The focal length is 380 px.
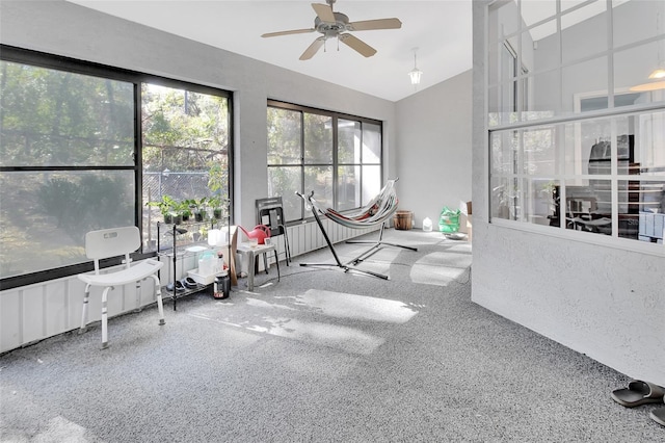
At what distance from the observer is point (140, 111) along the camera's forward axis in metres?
3.45

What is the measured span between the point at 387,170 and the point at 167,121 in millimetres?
4765

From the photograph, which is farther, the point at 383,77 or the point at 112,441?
the point at 383,77

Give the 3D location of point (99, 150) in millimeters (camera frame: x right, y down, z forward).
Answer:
(-1938, -591, 3182)

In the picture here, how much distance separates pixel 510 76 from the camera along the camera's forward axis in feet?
11.5

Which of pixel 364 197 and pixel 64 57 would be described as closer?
pixel 64 57

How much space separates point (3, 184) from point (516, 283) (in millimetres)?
3894

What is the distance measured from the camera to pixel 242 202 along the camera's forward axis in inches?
176

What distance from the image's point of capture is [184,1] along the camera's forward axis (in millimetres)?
3156

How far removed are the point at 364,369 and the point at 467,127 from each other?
565cm

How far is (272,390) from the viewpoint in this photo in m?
2.19

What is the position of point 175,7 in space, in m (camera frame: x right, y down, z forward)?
(-1.31, -1.78, 3.19)

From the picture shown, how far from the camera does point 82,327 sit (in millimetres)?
2951

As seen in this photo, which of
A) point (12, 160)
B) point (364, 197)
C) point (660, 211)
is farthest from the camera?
point (364, 197)

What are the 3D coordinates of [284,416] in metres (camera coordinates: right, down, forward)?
(-0.25, 1.00, 1.96)

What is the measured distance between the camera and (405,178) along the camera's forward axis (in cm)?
784

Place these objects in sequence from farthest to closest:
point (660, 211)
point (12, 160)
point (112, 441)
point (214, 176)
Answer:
1. point (214, 176)
2. point (12, 160)
3. point (660, 211)
4. point (112, 441)

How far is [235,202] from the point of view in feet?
14.7

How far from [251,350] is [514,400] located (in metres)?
1.66

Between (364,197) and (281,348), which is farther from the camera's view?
(364,197)

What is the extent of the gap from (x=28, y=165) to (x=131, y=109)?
948 mm

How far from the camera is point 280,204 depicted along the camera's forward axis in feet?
16.2

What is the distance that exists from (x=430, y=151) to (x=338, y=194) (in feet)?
7.23
